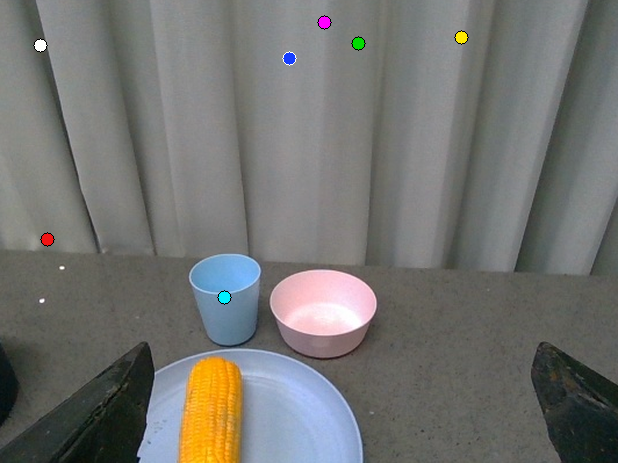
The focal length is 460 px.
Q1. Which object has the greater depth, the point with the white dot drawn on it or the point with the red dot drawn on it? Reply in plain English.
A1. That's the point with the red dot drawn on it.

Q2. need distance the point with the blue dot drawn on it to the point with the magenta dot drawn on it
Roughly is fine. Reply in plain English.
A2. Somewhere around 6 cm.

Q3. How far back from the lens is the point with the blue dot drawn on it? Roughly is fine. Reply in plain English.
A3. Roughly 54 cm.

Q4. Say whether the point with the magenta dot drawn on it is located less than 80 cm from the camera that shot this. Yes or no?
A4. yes

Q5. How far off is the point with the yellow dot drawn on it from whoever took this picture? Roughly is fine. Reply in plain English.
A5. Looks like 52 cm.

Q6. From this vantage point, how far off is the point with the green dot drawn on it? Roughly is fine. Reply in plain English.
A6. That's 53 cm.

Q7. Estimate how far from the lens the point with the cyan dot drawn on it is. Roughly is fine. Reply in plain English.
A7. Its depth is about 47 cm.

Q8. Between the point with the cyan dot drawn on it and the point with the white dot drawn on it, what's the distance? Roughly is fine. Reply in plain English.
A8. 39 cm or so.

